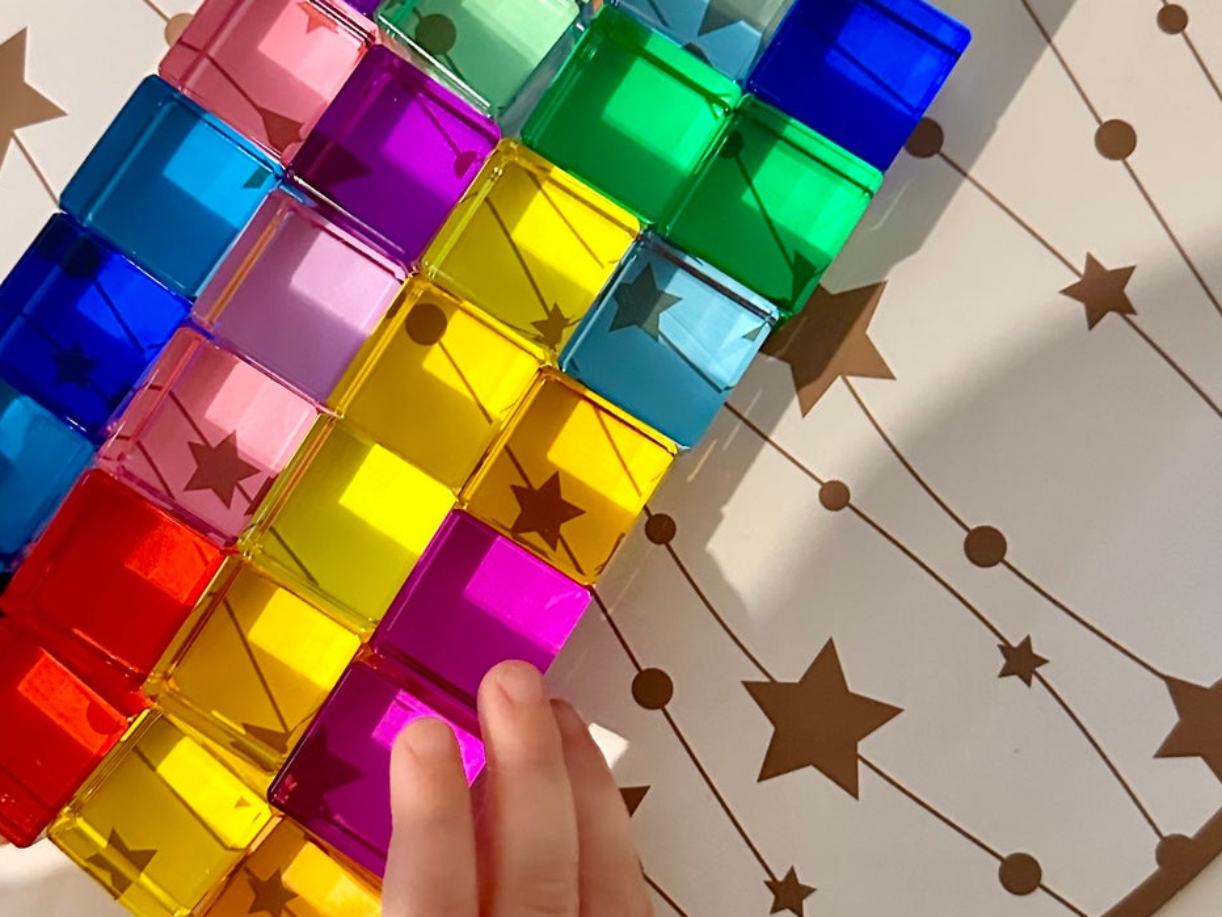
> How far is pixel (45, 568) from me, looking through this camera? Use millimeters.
347 mm
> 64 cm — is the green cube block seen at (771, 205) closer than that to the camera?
yes
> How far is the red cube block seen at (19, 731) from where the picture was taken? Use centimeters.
34.9 cm
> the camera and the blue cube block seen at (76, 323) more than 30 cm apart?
yes
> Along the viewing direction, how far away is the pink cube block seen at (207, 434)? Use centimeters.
35.3 cm
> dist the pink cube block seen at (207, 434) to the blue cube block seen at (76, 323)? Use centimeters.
2.7 cm
